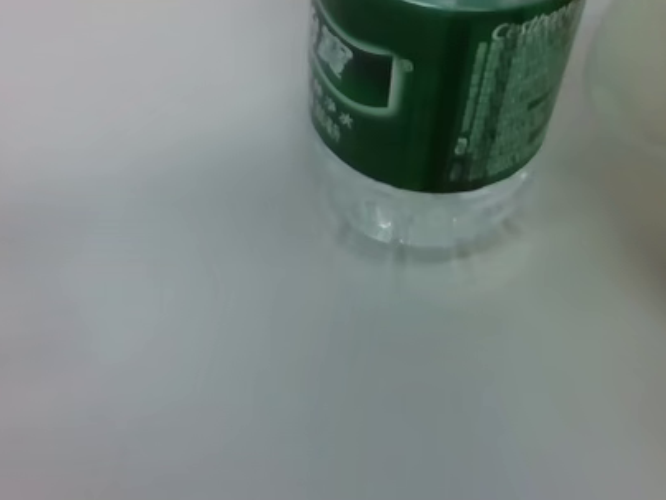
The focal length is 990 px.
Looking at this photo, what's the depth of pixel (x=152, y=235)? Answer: The camera is separated from pixel (x=152, y=235) by 0.253 m.
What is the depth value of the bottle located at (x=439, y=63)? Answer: Seen from the camera, the bottle located at (x=439, y=63) lies at a depth of 0.195 m.
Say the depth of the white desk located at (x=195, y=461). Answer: Measured from the camera, the white desk located at (x=195, y=461) is 0.218 m away.
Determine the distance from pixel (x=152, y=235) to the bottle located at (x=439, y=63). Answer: In the real scene, pixel (x=152, y=235) and the bottle located at (x=439, y=63) are separated by 0.094 m, point to point.
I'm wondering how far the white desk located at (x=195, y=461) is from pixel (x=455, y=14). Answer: The real-world distance between pixel (x=455, y=14) and the white desk located at (x=195, y=461) is approximately 0.109 m.
